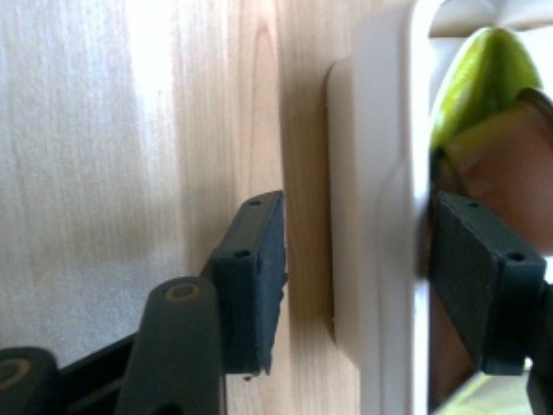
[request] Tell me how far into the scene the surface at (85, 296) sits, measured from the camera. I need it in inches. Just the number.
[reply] 4.0
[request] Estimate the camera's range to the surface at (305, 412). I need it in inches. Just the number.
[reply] 6.6
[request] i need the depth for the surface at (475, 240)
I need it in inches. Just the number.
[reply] 2.9
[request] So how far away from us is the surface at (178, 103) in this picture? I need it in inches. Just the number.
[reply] 4.5
